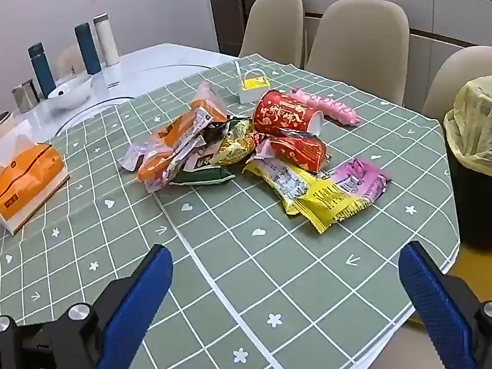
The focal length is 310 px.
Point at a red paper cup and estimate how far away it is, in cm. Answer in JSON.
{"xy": [277, 112], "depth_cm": 43.5}
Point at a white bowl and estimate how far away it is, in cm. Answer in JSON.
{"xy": [69, 94], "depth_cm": 72.2}
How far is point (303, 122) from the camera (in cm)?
42.1
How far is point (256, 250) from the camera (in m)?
0.321
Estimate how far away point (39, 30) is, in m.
1.362
